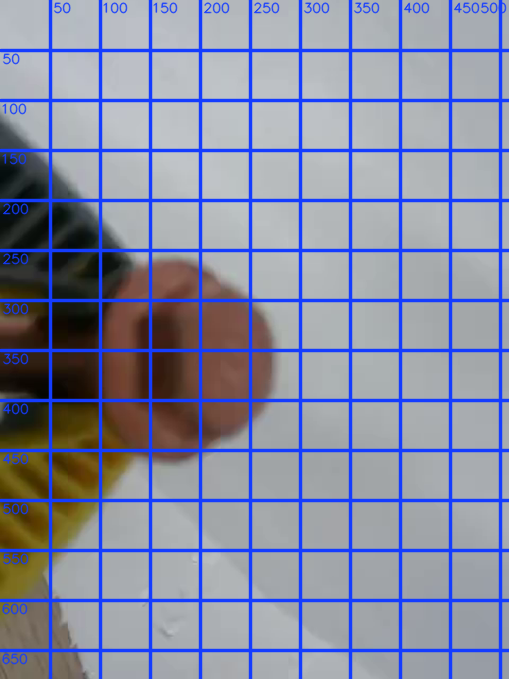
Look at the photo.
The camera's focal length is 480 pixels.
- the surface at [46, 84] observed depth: 298 millimetres
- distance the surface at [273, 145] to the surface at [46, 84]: 150 millimetres
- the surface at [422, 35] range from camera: 242 millimetres
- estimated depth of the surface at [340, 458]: 306 millimetres
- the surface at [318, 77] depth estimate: 260 millimetres
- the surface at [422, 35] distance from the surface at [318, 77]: 55 millimetres
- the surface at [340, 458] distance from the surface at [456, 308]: 116 millimetres
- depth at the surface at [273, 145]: 273 millimetres
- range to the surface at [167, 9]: 271 millimetres
